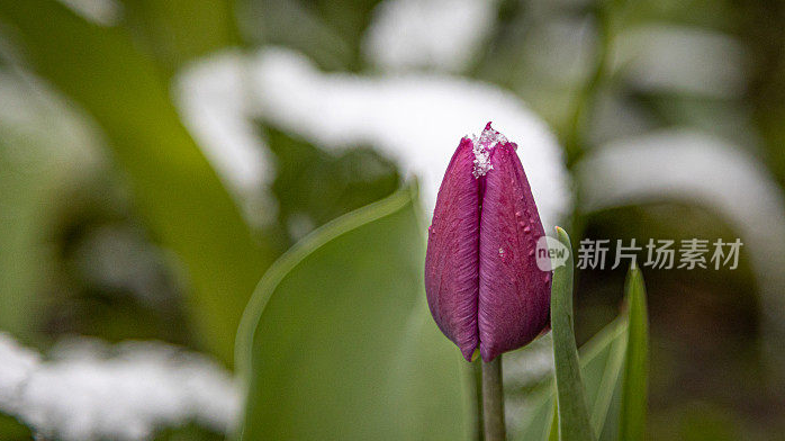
Query: Please tell me the depth of the tulip petal at (457, 252) as seen from the camera. [cm] A rough figure will do. Number only.
Result: 22
Query: From this vantage point, how far off is point (467, 172), in cm? A rough figure will do. Number only.
Result: 21
Query: So how far away from us is point (290, 408) in this picture, in cm? A rough figure will do. Number only.
Result: 29
Query: What distance separates point (353, 349) from the camera, in cm? A rough figure will do. Number only.
Result: 29
Query: Tell me how far into the scene point (350, 266) sits, measured from the camera. [cm] A rough figure will do. Number only.
Result: 29
Query: What's the distance between point (350, 266) and the tulip petal at (457, 252), in cm? A rough figure will do. Number only.
Result: 7
